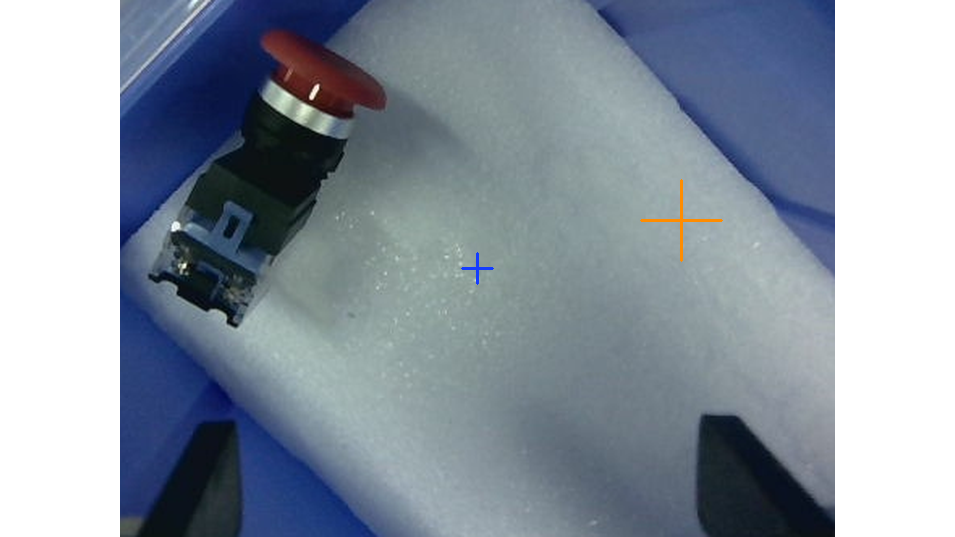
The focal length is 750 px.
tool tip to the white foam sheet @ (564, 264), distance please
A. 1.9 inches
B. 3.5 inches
B. 3.5 inches

